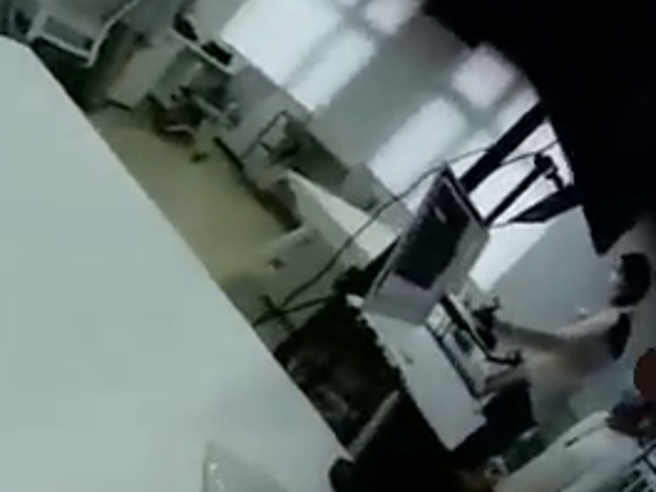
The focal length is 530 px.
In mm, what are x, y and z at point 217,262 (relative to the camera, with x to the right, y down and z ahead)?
(-641, 91, 3014)

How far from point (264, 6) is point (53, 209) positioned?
5262mm

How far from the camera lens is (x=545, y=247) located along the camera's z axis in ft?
14.20

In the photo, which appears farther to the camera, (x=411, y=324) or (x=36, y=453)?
(x=411, y=324)

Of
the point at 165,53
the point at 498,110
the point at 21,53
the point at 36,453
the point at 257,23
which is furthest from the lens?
the point at 257,23

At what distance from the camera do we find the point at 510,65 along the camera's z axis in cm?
467.1

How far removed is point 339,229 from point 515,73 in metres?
3.53

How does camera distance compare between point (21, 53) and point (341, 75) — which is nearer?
point (21, 53)

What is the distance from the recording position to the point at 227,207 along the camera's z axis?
399.1 centimetres

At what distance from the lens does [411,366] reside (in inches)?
30.17

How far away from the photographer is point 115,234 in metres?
0.62

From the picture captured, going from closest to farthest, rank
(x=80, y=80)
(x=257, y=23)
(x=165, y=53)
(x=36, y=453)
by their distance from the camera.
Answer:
(x=36, y=453) → (x=80, y=80) → (x=165, y=53) → (x=257, y=23)

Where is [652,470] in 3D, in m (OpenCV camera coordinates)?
(1.980, 1.196, 2.458)

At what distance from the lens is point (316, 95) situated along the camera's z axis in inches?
197.20

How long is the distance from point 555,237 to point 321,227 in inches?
117.79

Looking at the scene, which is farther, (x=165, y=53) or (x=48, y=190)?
(x=165, y=53)

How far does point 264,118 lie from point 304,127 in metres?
0.41

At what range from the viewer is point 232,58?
4884mm

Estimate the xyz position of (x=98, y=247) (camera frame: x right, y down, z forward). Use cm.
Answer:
(-26.1, -0.3, 56.2)

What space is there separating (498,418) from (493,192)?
2819 mm

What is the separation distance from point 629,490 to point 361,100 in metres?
3.95

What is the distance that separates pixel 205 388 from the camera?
0.52m

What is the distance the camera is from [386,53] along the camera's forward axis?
4.94m
